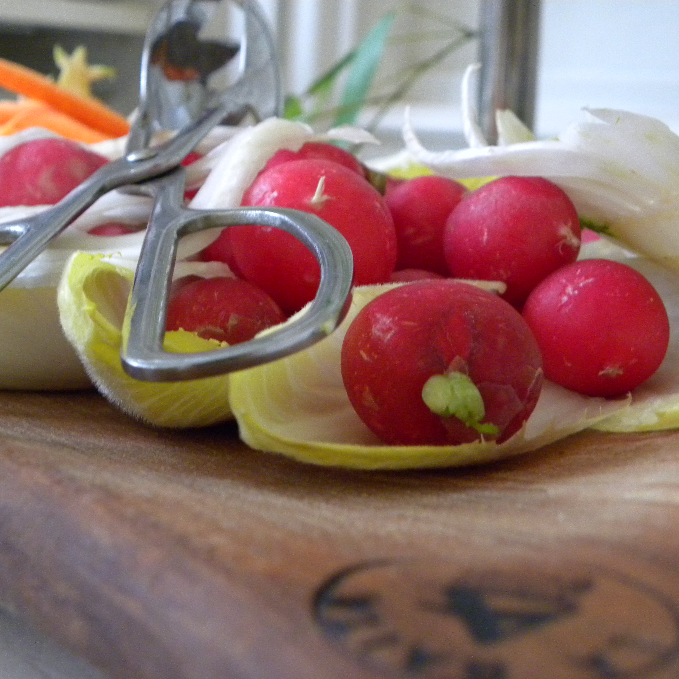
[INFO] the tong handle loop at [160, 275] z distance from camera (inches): 8.3
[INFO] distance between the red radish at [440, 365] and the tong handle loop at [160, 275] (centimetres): 4.2
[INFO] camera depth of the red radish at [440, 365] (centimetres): 20.6
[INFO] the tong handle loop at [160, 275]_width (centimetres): 3.1
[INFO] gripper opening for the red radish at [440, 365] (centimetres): 2.9
